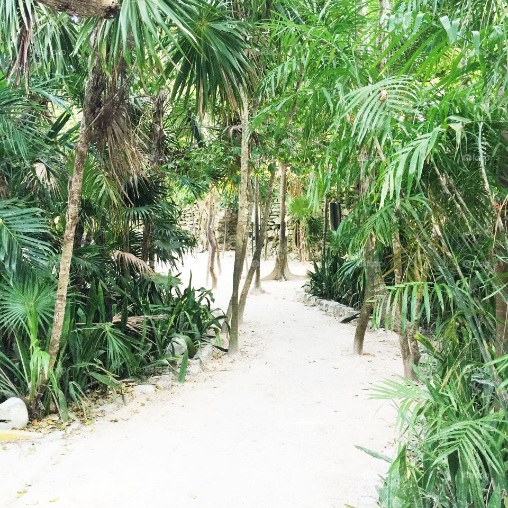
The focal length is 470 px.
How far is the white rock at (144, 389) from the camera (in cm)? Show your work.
Edges: (133, 387), (155, 389)
Physical span ≈ 19.0 cm
Span in the image = √((155 − 133)² + (389 − 387)²) = 22 px
Depth = focal length × physical span / span in the image = 470 × 19.0 / 22 = 405.9 cm
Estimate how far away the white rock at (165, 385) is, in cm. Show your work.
Edges: (156, 383), (172, 383)
Physical span ≈ 14.2 cm
Span in the image = 172 − 156 = 16 px
Depth = focal length × physical span / span in the image = 470 × 14.2 / 16 = 417.1 cm
